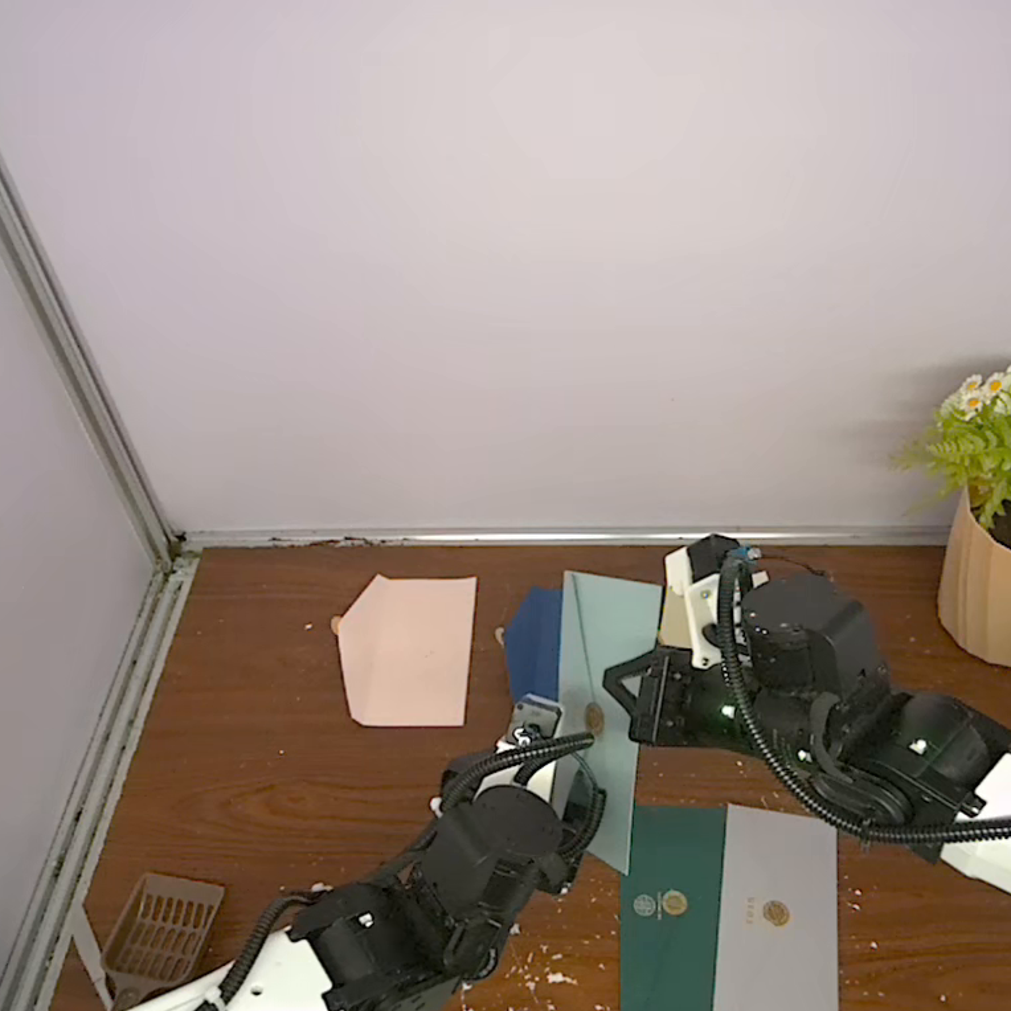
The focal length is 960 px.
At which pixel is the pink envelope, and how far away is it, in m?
(406, 643), 1.129 m
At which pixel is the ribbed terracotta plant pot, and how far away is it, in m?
(1009, 608), 1.009 m
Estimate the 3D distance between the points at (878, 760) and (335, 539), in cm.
91.8
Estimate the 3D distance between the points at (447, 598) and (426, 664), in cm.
9.9
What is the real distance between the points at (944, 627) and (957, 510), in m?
0.154
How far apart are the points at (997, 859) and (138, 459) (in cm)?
105.7
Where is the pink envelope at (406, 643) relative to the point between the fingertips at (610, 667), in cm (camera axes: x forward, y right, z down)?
40.1, -22.0, -1.0
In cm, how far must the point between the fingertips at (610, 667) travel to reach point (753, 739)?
19.9
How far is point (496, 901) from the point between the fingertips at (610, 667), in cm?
22.0
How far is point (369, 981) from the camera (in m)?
0.533
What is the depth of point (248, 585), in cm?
121.3
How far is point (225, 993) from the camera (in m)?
0.502
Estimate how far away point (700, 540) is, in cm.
66.4
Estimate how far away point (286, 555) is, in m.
1.263
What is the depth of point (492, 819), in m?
0.566
